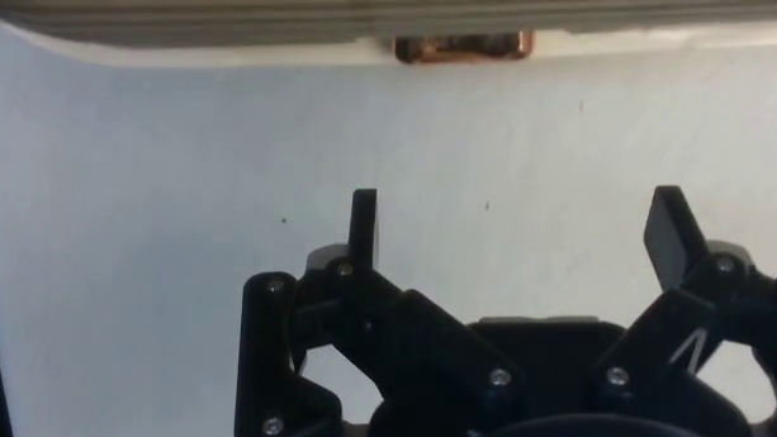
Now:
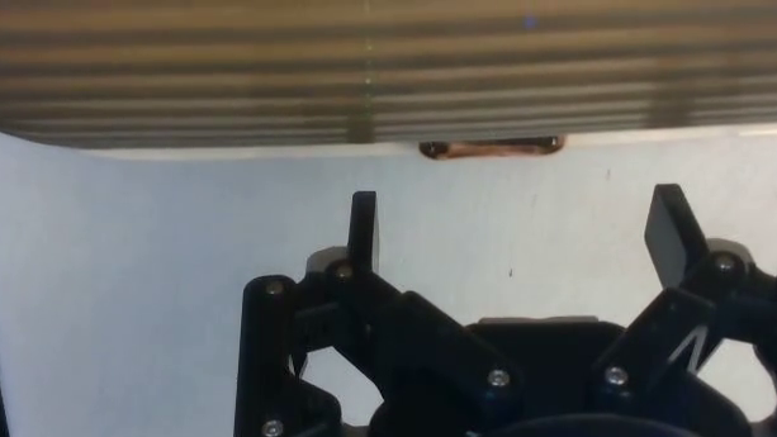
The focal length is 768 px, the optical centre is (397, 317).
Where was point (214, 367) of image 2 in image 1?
[200, 298]
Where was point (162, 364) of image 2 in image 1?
[149, 294]
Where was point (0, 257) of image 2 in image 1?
out of view
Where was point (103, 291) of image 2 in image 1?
[90, 221]
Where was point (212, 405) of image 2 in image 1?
[198, 336]
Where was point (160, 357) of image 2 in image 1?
[147, 288]
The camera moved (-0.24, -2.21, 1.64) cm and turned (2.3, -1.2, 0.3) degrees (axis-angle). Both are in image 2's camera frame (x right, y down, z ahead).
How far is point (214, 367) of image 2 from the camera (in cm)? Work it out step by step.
Same point in image 1: (200, 298)
Lens distortion: small
Corrected for the turn = (200, 298) rotated by (-2.3, 1.2, -0.3) degrees = (217, 330)
Disparity in y = 330 - 367 = -37 px
Pixels from centre = 330 - 317 = 13 px
Depth = (focal length · move down - pixels from centre · move ahead) / disparity = (768 · (-2.21) - 13 · 1.64) / (-37) = (-1697.28 - 21.32) / (-37) = -1718.6 / (-37) = 46.4 cm
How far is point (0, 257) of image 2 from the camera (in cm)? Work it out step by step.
Same point in image 1: out of view, so can't triangulate
Depth ≈ 43.5 cm
